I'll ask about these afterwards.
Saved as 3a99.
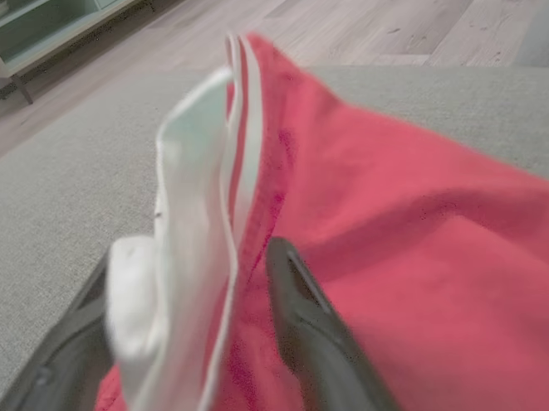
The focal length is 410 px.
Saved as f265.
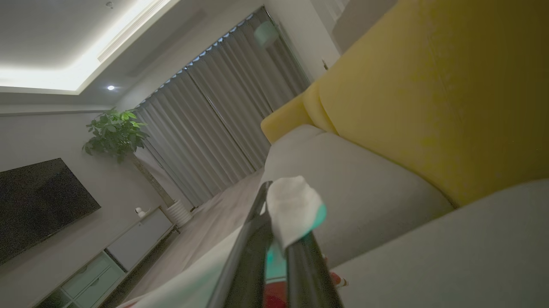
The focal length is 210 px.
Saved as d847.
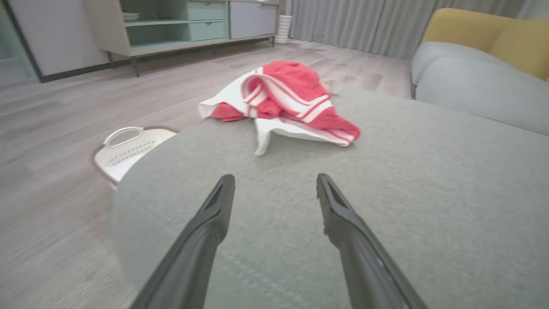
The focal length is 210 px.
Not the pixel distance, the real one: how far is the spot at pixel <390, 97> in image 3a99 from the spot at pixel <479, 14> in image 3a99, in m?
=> approximately 1.12 metres
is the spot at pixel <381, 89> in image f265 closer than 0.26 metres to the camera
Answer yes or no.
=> no
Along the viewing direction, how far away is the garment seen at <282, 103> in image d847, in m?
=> approximately 0.27 metres
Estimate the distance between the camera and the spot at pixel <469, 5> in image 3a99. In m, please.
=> approximately 1.25 metres
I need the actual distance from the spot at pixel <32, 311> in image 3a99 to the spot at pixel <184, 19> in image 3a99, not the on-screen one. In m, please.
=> approximately 2.00 metres
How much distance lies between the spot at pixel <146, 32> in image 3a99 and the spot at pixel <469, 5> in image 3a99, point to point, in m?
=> approximately 1.41 metres
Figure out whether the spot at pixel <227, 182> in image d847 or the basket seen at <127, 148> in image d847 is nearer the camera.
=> the spot at pixel <227, 182> in image d847
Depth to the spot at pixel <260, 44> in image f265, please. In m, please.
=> approximately 2.83 metres
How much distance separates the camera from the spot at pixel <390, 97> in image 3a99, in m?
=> approximately 0.28 metres
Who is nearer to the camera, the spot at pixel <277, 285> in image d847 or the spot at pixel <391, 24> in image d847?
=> the spot at pixel <277, 285> in image d847
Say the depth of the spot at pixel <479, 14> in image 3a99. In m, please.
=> approximately 1.20 metres
